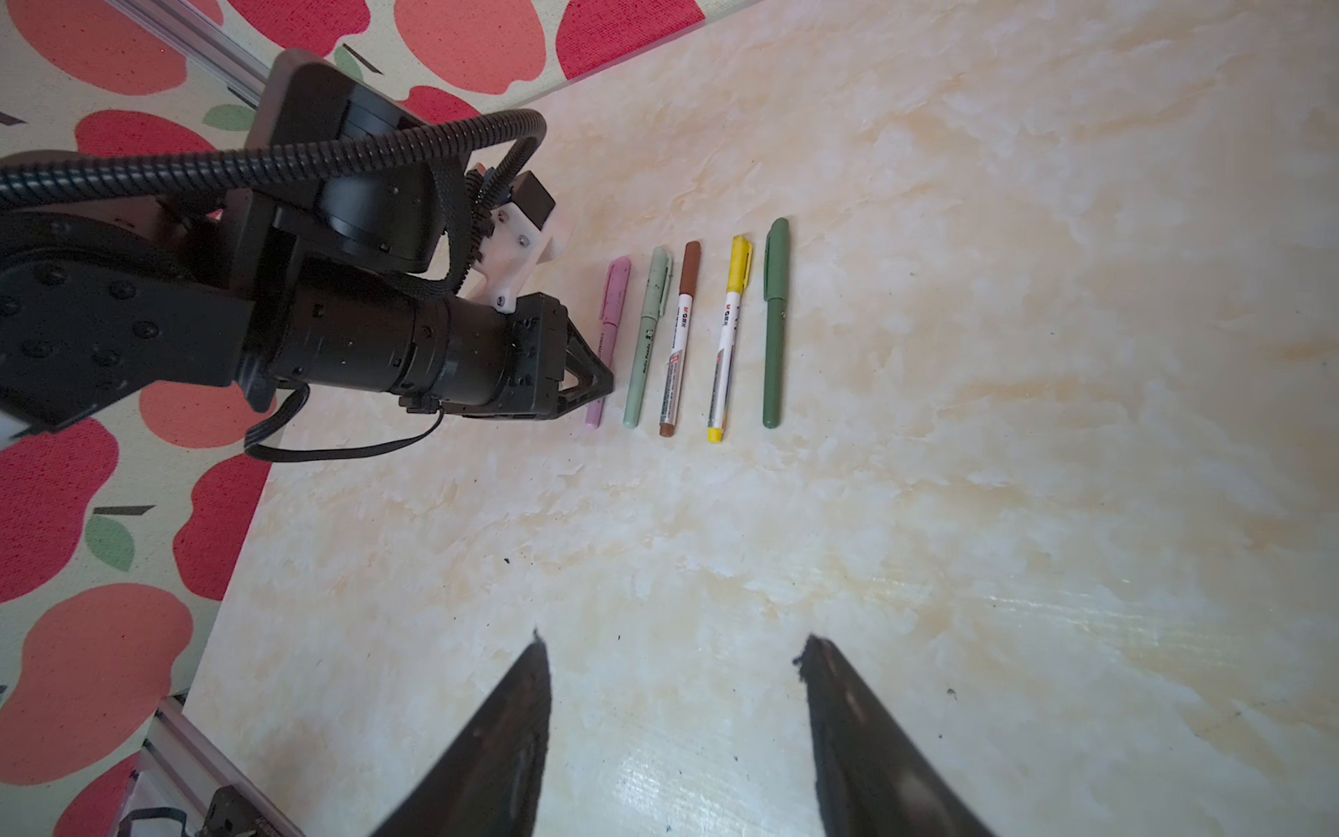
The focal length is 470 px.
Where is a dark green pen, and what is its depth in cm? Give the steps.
Pixel: (778, 239)
Opposite edges: (772, 428), (777, 219)
Size in pixels = √((777 - 772)² + (428 - 219)²) = 209 px
True size ≈ 13.7 cm
Depth = focal length × true size / size in pixels = 470 × 13.7 / 209 = 30.8 cm
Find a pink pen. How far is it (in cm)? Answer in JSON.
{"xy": [616, 289], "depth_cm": 39.3}
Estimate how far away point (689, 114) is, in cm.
41.9
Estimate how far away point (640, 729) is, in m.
0.279
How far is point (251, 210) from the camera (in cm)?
17.4
